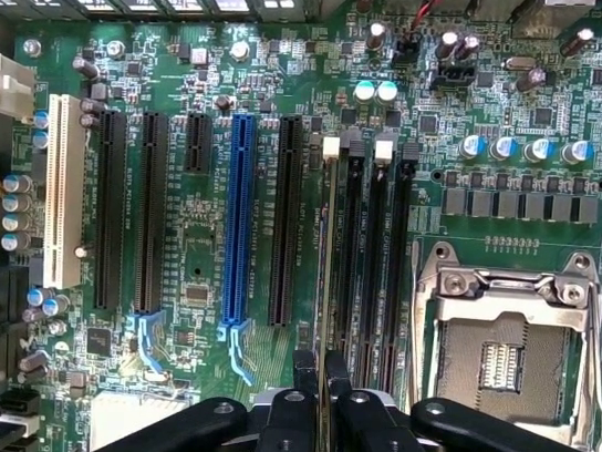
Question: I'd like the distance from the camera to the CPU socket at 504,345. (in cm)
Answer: 18.3cm

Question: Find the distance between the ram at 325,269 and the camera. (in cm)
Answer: 18.5cm

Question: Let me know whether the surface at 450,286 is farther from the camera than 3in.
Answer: yes

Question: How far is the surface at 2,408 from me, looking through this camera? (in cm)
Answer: 19.8cm

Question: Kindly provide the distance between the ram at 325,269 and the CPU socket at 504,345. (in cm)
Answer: 8.1cm

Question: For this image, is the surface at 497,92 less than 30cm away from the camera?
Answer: yes

